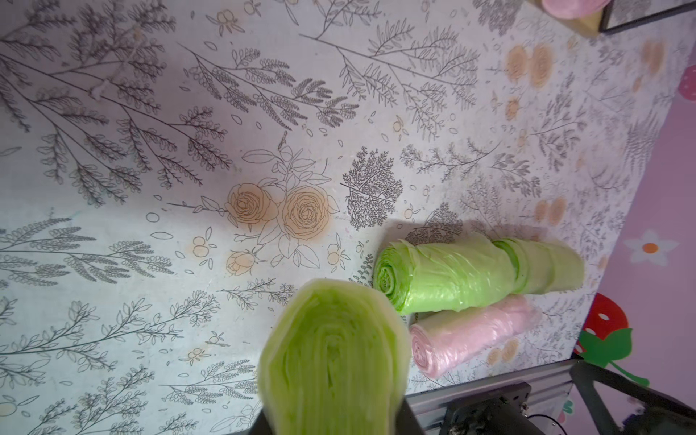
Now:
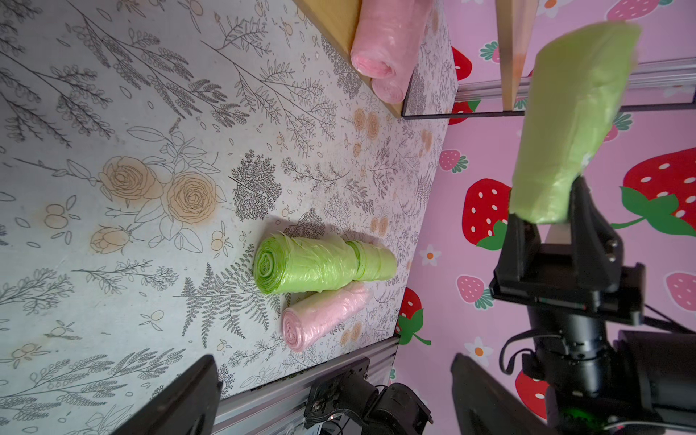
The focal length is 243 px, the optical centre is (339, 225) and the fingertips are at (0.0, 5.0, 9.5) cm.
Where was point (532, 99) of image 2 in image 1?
out of view
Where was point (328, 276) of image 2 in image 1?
[469, 294]
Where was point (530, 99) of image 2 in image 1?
out of view
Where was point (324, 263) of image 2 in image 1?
[463, 279]
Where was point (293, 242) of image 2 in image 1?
[419, 253]
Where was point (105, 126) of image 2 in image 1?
[224, 158]
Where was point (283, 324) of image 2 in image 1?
[410, 342]
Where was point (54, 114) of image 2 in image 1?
[187, 157]
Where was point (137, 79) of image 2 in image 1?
[245, 102]
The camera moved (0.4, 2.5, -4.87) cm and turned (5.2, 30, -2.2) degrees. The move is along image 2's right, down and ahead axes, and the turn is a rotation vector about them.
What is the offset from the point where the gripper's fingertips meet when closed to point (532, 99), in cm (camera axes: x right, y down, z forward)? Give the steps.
Match in image 1: out of view, so can't triangulate
Depth ~ 18.9 cm
Right of the camera ~ 15.0 cm
Down from the camera ~ -9.2 cm
Offset = (right, down, depth) - fingertips = (15.0, -9.2, 18.9) - (0.0, 5.0, 9.5) = (15.0, -14.2, 9.4) cm
Between the fingers? no
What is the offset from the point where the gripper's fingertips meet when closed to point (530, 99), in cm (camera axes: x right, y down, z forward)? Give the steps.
Match in image 1: out of view, so can't triangulate
Depth ~ 19.1 cm
Right of the camera ~ 15.1 cm
Down from the camera ~ -9.3 cm
Offset = (right, down, depth) - fingertips = (15.1, -9.3, 19.1) - (0.0, 5.0, 9.5) = (15.1, -14.3, 9.6) cm
Between the fingers? no
